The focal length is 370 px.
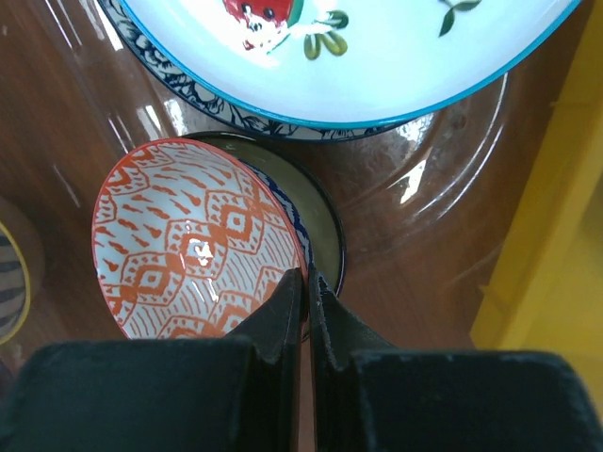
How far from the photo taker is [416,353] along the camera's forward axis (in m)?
0.033

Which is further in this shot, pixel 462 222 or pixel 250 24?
pixel 462 222

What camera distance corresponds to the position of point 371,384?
3.2 cm

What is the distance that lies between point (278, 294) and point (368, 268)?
0.537 ft

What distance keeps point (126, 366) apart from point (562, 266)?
29.7 cm

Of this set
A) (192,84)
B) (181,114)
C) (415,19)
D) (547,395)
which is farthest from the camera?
(181,114)

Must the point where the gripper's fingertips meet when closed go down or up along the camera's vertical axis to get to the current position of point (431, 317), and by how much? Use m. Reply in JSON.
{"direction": "down", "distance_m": 0.047}

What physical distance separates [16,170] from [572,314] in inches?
16.21

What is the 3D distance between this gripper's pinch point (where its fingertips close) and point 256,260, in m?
0.040

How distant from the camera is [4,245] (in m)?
0.218

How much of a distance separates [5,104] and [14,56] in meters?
0.032

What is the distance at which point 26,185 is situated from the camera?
0.258 meters

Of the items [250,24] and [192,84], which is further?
[192,84]

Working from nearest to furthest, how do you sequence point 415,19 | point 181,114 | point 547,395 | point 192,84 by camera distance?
point 547,395, point 415,19, point 192,84, point 181,114

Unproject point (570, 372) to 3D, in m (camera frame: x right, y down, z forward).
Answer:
(0.023, 0.013, 0.033)

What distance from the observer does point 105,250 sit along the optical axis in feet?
0.572

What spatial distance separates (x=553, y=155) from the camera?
21.1 centimetres

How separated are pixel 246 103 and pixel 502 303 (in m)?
0.193

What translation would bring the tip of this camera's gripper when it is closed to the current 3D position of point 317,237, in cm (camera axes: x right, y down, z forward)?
(0.5, -1.5, 2.0)

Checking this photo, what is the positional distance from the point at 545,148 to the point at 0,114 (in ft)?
1.148

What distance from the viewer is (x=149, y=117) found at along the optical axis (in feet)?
0.780

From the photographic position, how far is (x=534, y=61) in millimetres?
214

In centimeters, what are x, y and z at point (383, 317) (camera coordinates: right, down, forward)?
(5.7, 6.5, 28.1)

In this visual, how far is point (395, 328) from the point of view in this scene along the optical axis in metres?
0.284

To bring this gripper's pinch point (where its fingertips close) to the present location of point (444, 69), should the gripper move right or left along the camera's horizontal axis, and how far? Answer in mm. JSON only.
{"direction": "right", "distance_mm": 55}

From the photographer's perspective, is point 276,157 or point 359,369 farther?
point 276,157

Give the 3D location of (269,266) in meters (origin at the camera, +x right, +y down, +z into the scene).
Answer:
(-0.019, 0.017, 0.178)
